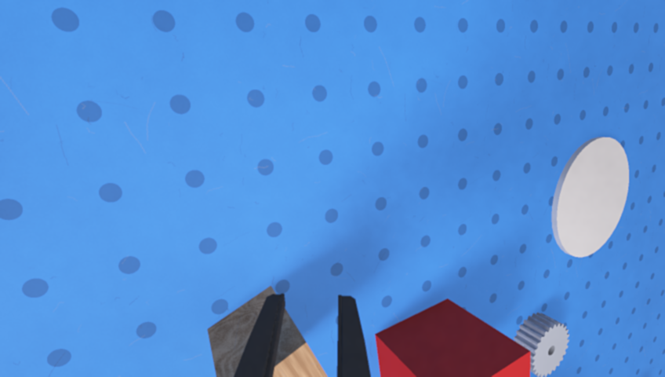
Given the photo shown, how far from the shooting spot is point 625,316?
0.347 m

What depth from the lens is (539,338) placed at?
25.2cm

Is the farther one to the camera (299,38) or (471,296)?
(471,296)

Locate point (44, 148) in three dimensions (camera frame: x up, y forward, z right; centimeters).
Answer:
(1.4, 11.8, -10.1)

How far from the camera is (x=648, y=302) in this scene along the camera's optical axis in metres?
0.366

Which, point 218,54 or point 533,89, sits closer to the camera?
point 218,54

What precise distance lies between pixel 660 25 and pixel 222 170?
367 millimetres

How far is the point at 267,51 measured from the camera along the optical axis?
0.145 metres

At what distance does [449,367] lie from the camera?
0.557 ft

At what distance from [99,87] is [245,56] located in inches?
2.17

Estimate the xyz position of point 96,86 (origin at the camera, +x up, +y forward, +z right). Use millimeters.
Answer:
(37, 121, -85)

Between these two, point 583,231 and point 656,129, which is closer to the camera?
point 583,231

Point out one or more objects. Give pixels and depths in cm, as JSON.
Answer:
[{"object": "coaster", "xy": [590, 196], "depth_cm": 27.0}, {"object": "block", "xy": [238, 333], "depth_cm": 14.3}, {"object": "gear", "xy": [543, 342], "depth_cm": 25.3}]

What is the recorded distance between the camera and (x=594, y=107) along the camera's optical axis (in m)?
0.257

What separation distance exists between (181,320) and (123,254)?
39 mm

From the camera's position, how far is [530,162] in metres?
0.236

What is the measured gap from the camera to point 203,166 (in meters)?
0.142

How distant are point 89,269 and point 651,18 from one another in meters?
0.412
